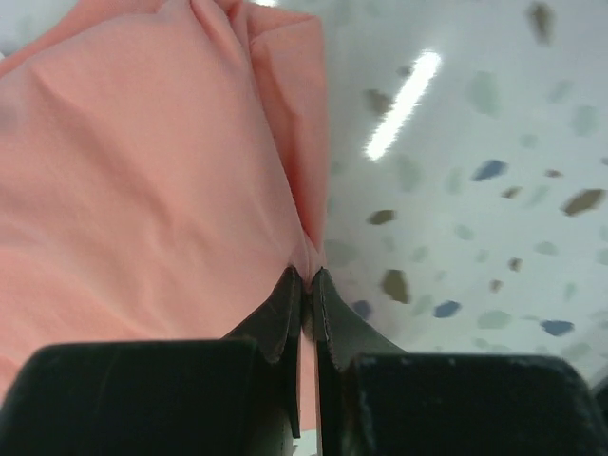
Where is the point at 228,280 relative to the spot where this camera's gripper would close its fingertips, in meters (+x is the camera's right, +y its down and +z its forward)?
(-0.039, 0.005, 0.032)

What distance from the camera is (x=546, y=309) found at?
0.226m

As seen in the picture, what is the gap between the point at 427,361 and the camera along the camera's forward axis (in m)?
0.033

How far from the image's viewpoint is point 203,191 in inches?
6.40

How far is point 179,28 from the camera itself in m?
0.138

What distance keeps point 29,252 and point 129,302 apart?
5.3cm

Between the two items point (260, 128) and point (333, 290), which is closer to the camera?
point (333, 290)

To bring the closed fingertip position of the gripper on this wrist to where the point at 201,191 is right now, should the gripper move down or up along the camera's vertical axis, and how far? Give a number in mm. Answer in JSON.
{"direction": "up", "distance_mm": 36}

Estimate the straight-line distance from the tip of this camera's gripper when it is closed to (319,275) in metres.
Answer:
0.016

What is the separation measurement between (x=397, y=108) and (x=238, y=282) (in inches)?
4.37

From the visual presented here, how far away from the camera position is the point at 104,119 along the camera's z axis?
0.154 m

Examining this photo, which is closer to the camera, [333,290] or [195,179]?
[333,290]

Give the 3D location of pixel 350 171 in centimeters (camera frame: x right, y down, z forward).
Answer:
(1.9, -3.1, 18.6)

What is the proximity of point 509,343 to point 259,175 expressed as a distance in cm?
19.5

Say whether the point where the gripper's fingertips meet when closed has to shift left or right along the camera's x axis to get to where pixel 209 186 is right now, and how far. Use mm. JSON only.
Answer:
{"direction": "left", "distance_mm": 43}

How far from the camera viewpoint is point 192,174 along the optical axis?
0.160 m

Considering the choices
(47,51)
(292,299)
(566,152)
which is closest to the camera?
(292,299)

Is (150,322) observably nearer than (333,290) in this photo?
No

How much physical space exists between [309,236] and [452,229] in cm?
8.5

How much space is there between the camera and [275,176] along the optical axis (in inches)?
6.13

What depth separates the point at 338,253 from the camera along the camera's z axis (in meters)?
0.207

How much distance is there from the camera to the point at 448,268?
0.212 metres

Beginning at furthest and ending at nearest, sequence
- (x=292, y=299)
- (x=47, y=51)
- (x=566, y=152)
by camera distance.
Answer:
(x=566, y=152)
(x=47, y=51)
(x=292, y=299)

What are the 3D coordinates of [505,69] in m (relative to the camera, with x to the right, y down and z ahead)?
(0.087, -0.074, 0.166)

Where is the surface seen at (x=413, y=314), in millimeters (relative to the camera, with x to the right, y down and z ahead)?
(62, 49, 227)

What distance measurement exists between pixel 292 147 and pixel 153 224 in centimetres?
7.5

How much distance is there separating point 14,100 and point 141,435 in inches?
7.00
